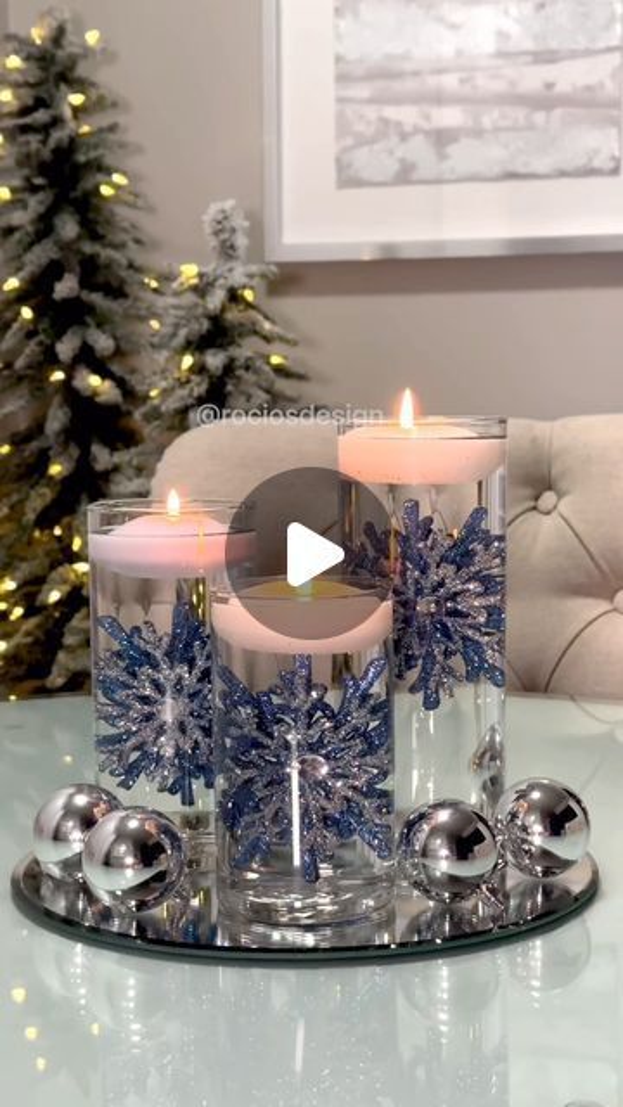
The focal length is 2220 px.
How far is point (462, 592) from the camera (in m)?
1.220
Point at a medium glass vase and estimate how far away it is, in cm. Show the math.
Pixel: (158, 652)
Opposite edges: (154, 500), (192, 860)
Span in the image = sqrt((192 - 154)^2 + (860 - 500)^2) = 362 px
Real span: about 19.8 cm
Depth = focal length * real span / span in the image = 2220 * 19.8 / 362 = 121.4 cm
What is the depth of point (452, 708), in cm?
121.3
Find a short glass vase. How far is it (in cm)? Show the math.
Pixel: (303, 751)
Opposite edges: (303, 588), (307, 924)
Span in the image = sqrt((307 - 303)^2 + (924 - 588)^2) = 336 px
Real span: about 17.1 cm
Depth = focal length * real span / span in the image = 2220 * 17.1 / 336 = 113.0 cm
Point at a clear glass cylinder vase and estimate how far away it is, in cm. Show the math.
Pixel: (436, 594)
Opposite edges: (419, 421), (461, 798)
Span in the image = sqrt((461 - 419)^2 + (798 - 421)^2) = 379 px
Real span: about 20.9 cm
Depth = focal length * real span / span in the image = 2220 * 20.9 / 379 = 122.4 cm
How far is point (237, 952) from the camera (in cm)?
110.6
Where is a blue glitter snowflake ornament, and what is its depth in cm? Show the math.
Pixel: (305, 767)
Opposite edges: (305, 879), (307, 656)
Span in the image = sqrt((307 - 305)^2 + (879 - 656)^2) = 223 px
Real span: about 11.3 cm
Depth = focal length * real span / span in the image = 2220 * 11.3 / 223 = 112.5 cm
